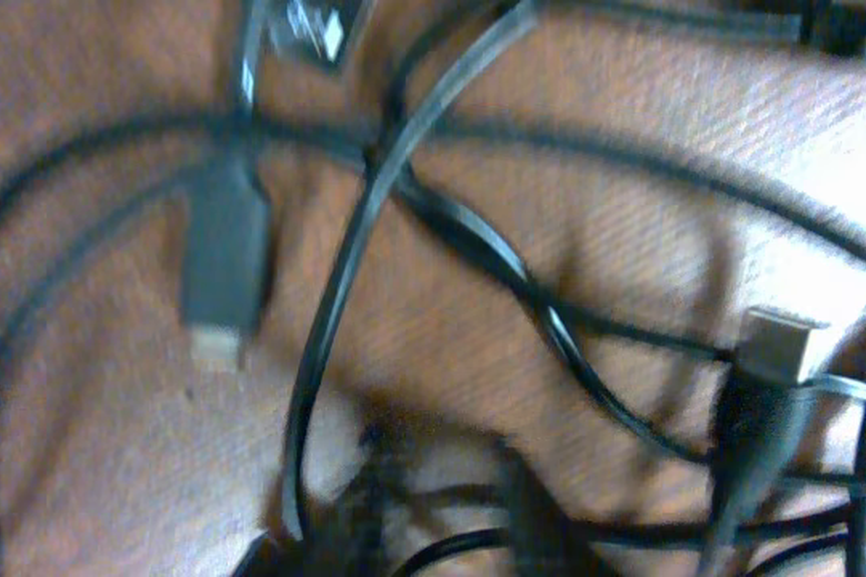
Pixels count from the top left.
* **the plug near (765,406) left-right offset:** 53 millimetres right
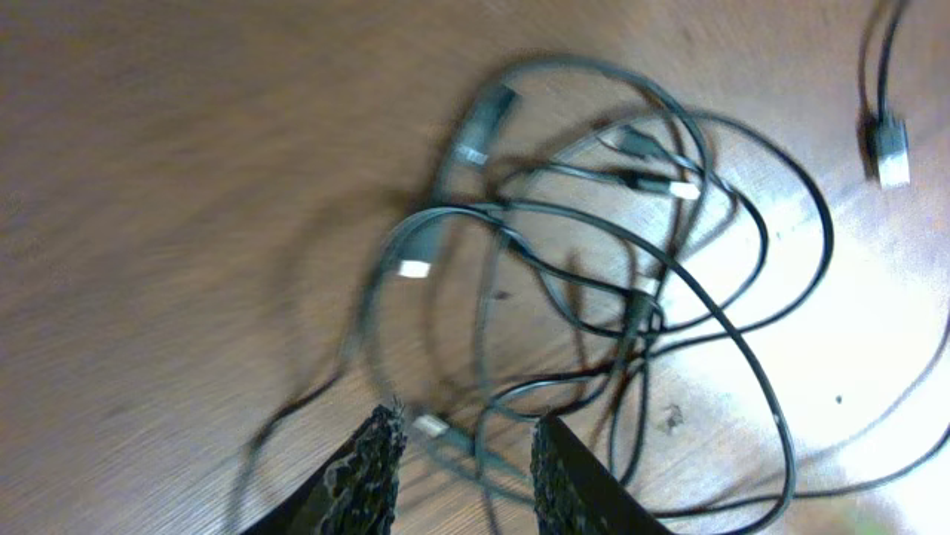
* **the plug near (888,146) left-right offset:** 207 millimetres right
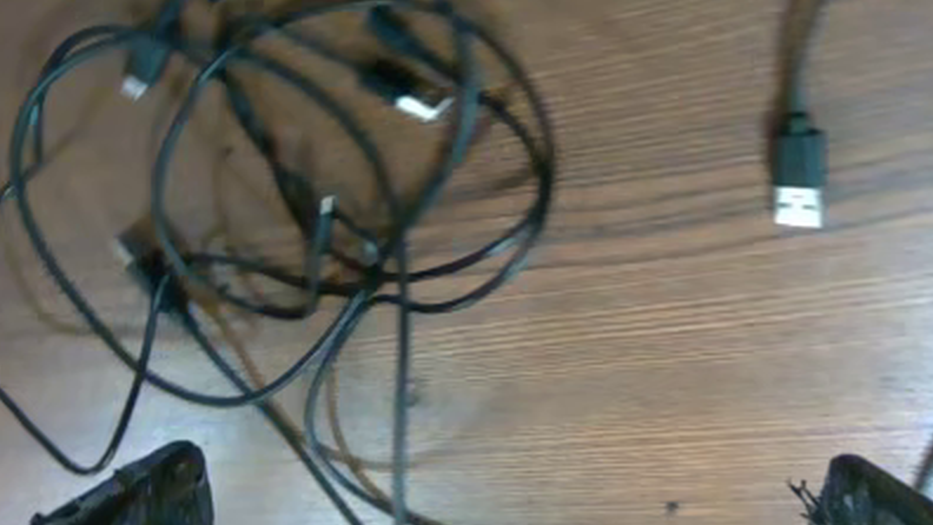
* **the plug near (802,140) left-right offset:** 83 millimetres right
